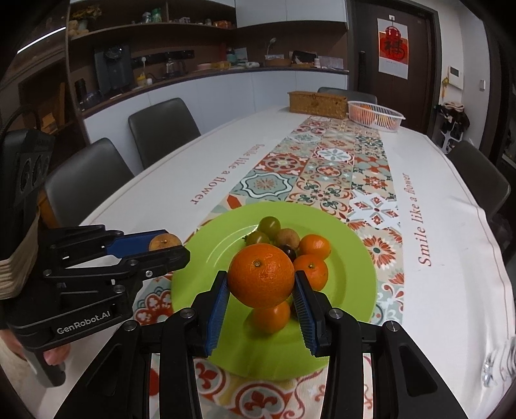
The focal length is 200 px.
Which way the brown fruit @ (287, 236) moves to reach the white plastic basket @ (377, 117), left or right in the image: right.
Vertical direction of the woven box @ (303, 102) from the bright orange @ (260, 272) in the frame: up
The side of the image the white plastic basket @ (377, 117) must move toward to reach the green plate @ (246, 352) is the left.
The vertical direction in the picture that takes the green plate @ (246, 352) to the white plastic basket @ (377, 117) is up.
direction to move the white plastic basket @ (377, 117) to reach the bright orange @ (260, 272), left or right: left
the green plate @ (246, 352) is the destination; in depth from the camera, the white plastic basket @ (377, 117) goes closer
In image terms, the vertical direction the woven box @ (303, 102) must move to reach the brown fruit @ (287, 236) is down.
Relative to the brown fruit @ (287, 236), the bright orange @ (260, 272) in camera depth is closer.
